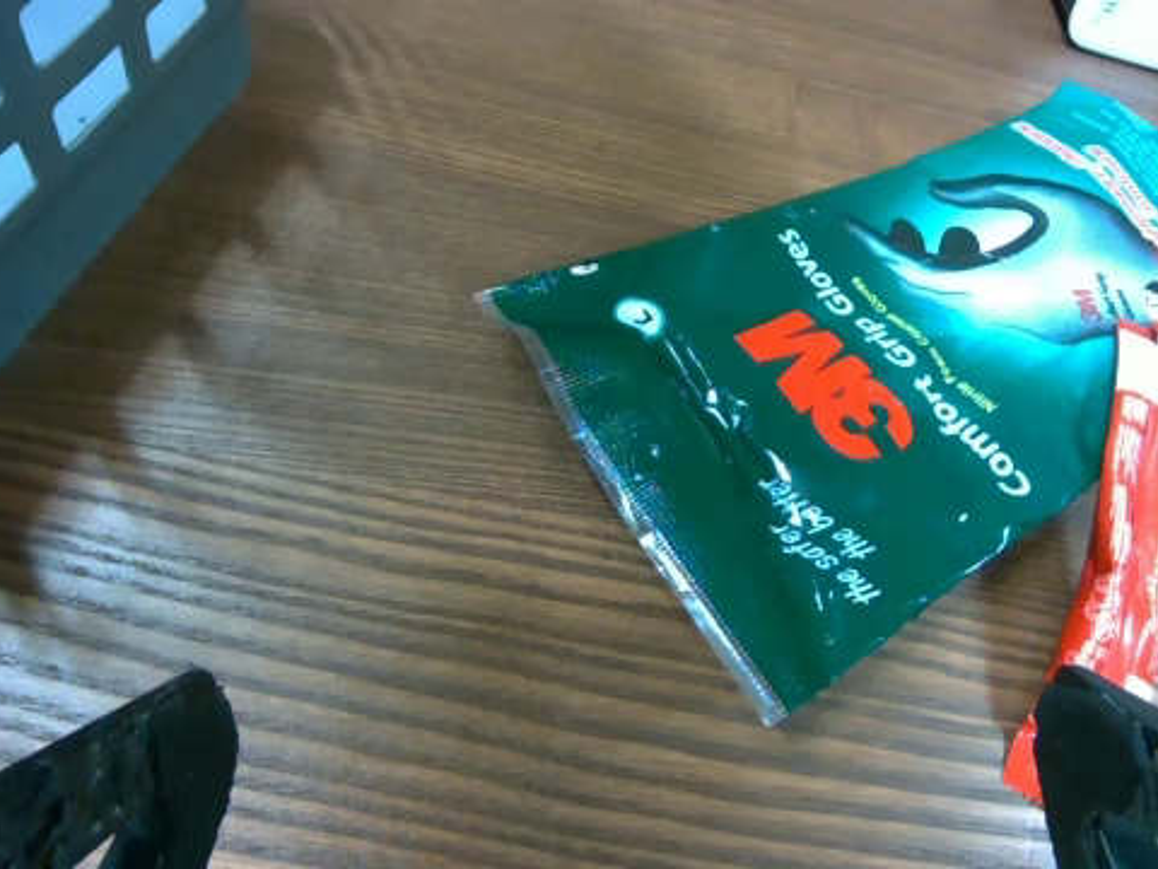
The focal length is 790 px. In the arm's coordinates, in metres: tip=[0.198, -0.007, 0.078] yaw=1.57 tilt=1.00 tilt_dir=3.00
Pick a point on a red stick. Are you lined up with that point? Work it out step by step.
Red stick: at (1132, 544)
Where the gripper would land, going straight down: (543, 793)
Offset right in the picture ~ 0.153 m
Offset up in the picture ~ 0.064 m
Picture right, in the arm's axes = (cos(yaw), sin(yaw)) = (cos(1.57), sin(1.57)) = (0.001, 1.000)
Picture up, in the arm's axes = (-sin(yaw), cos(yaw)) = (-1.000, 0.001)
Move = offset right * picture right + offset up * picture up = 0.153 * (0.001, 1.000) + 0.064 * (-1.000, 0.001) = (-0.064, 0.153) m
Target = tip + move = (0.198, -0.007) + (-0.064, 0.153) = (0.134, 0.146) m
Length of the move = sqrt((-0.064)**2 + 0.153**2) = 0.166 m
Lined up (within 0.02 m)? 0.166 >= 0.02, so no
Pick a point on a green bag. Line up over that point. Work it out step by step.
Green bag: at (881, 413)
Where the gripper would land, going straight down: (543, 793)
Offset right in the picture ~ 0.087 m
Offset up in the picture ~ 0.100 m
Picture right, in the arm's axes = (cos(yaw), sin(yaw)) = (cos(1.57), sin(1.57)) = (0.001, 1.000)
Picture up, in the arm's axes = (-sin(yaw), cos(yaw)) = (-1.000, 0.001)
Move = offset right * picture right + offset up * picture up = 0.087 * (0.001, 1.000) + 0.100 * (-1.000, 0.001) = (-0.100, 0.087) m
Target = tip + move = (0.198, -0.007) + (-0.100, 0.087) = (0.098, 0.080) m
Length of the move = sqrt((-0.100)**2 + 0.087**2) = 0.133 m
Lined up before the move (within 0.02 m)? 0.133 >= 0.02, so no
